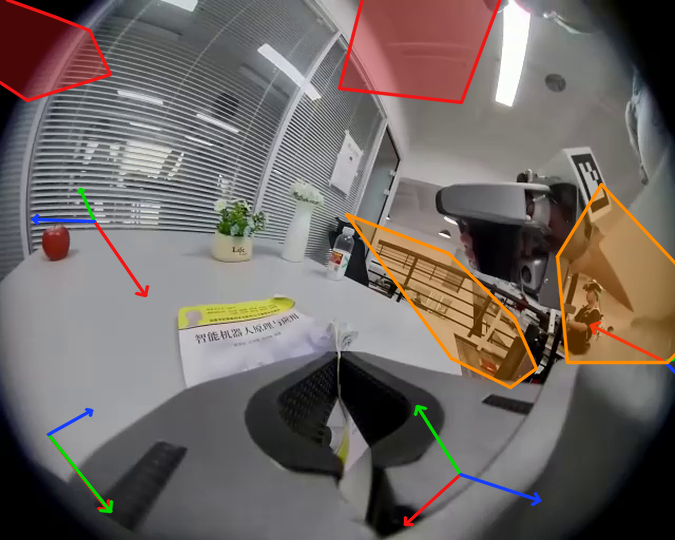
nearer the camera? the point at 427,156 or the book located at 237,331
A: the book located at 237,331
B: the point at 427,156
A: the book located at 237,331
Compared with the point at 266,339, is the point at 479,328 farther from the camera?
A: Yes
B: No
A: Yes
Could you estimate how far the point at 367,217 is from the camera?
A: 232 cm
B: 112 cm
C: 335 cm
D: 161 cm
A: 232 cm
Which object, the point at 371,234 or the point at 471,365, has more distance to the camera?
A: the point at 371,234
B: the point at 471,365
A: the point at 371,234
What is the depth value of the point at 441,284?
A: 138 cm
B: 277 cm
B: 277 cm
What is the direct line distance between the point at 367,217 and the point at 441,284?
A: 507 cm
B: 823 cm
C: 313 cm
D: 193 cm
D: 193 cm
